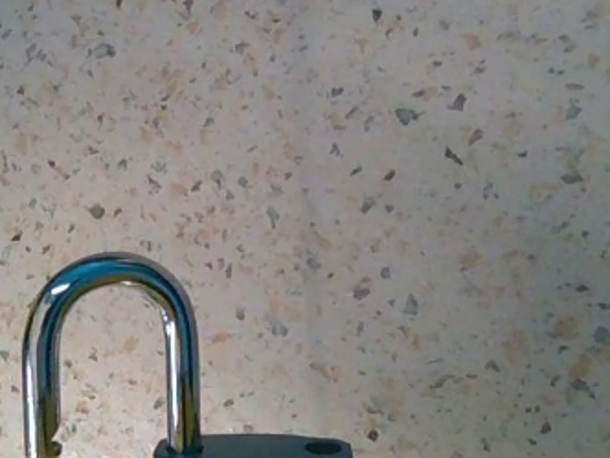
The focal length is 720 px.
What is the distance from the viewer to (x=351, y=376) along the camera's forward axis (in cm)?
13.9

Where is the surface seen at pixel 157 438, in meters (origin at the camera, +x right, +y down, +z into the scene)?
(-0.032, 0.045, 0.151)

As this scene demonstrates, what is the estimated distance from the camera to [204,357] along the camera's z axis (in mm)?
149

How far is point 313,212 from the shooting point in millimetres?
144

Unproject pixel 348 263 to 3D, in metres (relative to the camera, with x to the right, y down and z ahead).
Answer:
(0.008, 0.007, 0.141)

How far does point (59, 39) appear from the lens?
16.6cm

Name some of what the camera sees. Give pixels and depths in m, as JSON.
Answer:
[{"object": "steel shackle", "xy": [182, 372], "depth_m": 0.082}]

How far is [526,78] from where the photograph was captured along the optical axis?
0.441ft

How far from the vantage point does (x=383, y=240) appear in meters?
0.14

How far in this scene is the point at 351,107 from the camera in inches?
5.65

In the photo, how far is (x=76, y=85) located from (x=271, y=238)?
0.06 meters

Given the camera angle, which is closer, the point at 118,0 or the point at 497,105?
the point at 497,105

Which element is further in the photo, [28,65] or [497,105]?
[28,65]

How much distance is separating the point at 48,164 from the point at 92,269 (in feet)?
0.30

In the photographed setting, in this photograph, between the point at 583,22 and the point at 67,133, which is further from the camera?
the point at 67,133

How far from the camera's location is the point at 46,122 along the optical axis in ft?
0.54

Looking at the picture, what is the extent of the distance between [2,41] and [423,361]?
12.4 cm

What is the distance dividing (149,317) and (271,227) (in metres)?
0.03
